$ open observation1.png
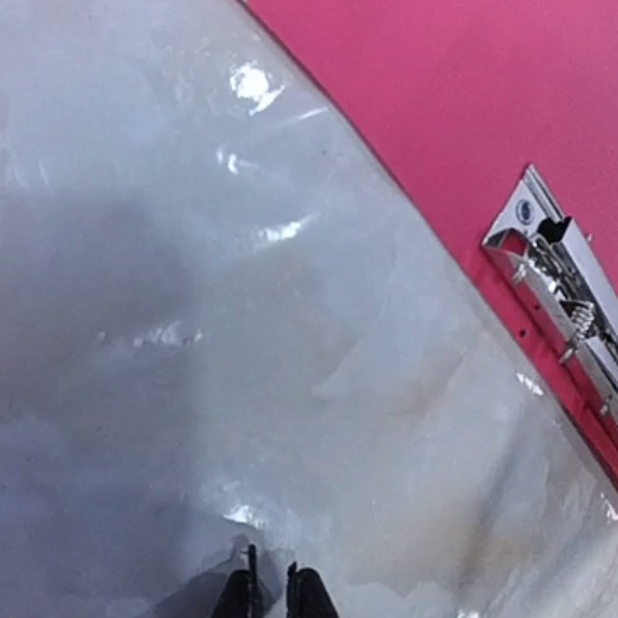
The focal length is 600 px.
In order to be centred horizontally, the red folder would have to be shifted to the left.
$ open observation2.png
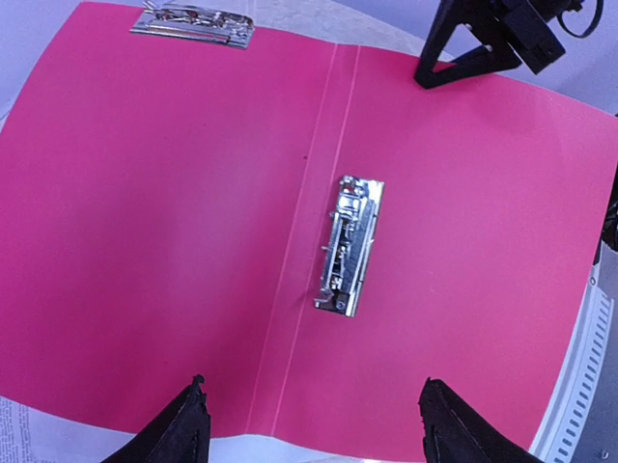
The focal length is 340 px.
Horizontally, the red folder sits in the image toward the left.
